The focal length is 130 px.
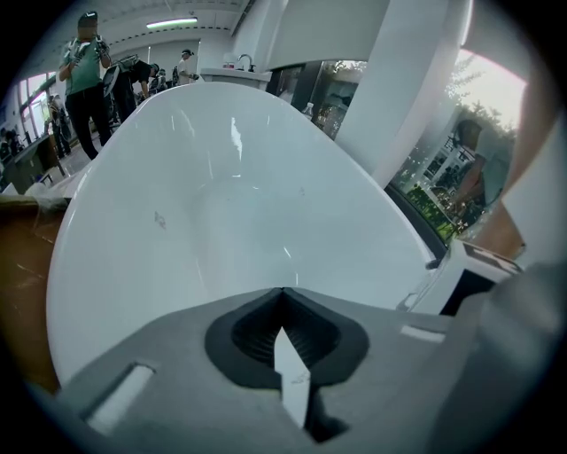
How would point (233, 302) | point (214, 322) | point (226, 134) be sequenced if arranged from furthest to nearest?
point (226, 134), point (233, 302), point (214, 322)

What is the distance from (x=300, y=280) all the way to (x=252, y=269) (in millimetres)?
208

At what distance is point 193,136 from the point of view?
50.9 cm

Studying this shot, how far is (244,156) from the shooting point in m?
0.701

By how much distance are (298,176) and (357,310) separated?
0.576 meters

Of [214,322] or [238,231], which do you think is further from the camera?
[238,231]

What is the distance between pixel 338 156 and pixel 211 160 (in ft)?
2.043

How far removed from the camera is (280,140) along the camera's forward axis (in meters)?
0.614

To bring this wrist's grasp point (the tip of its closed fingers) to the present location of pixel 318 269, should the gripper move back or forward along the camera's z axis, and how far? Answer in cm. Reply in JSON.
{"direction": "forward", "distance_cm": 37.8}

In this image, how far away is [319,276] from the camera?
1.568 ft

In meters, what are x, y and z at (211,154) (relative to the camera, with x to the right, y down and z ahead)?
(-0.380, -0.379, 0.611)

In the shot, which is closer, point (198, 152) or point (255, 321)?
point (255, 321)

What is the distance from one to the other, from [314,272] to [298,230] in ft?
0.624

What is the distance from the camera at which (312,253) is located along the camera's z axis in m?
0.519

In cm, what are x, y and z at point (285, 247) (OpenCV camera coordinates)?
(1.4, 10.3, 61.1)

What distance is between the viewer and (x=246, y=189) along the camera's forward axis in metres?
0.745

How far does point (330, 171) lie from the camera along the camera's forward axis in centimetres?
44.6

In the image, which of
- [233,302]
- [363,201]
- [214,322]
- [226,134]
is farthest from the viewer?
[226,134]

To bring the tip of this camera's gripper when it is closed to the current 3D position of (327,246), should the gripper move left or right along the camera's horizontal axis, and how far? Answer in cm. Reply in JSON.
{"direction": "right", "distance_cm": 15.5}

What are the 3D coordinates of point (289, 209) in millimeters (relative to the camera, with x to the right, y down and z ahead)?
(31, -76, 624)

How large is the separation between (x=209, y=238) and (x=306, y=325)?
0.616 meters

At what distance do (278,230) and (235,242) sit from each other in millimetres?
216

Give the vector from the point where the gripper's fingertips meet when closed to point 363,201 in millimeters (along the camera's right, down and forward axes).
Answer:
(230, -124, 243)

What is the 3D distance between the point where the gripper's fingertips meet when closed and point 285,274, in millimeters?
459

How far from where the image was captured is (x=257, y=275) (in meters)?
0.532

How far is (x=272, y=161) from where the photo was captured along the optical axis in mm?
667

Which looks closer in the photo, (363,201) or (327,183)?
(363,201)
